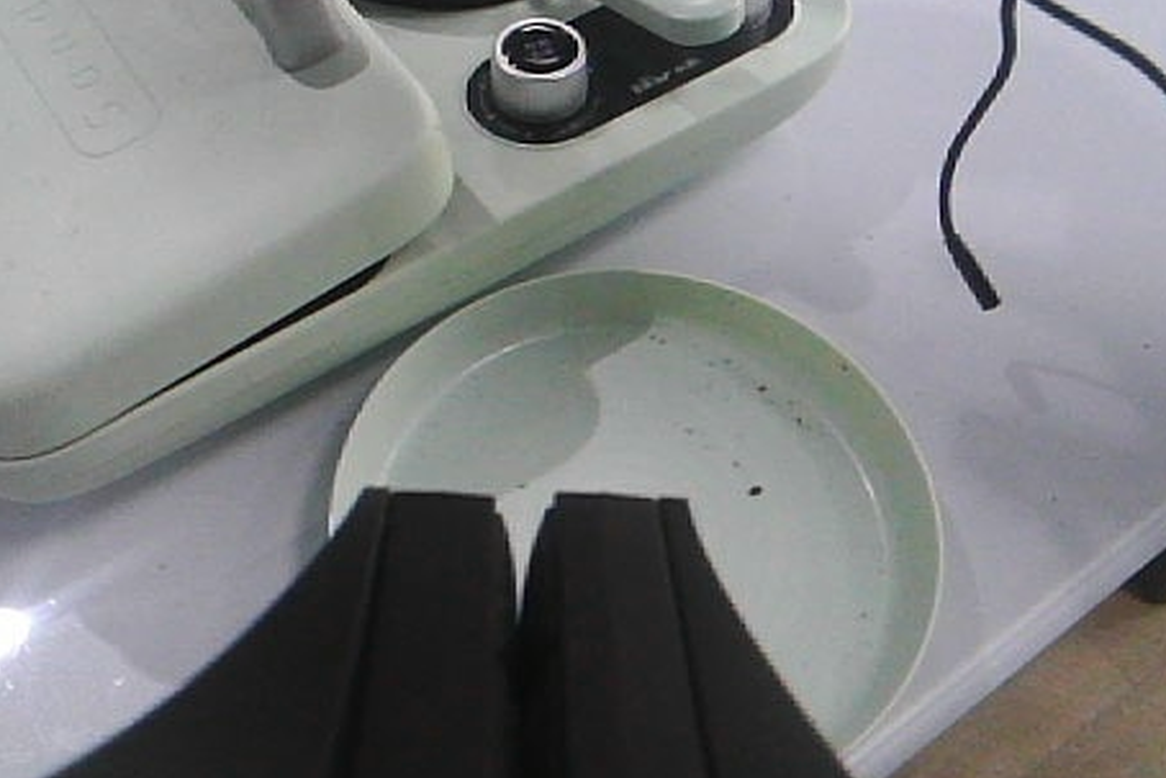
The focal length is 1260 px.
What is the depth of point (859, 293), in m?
0.461
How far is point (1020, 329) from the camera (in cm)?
45.1
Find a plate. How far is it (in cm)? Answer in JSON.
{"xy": [653, 383], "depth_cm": 43.1}
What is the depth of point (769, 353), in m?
0.433
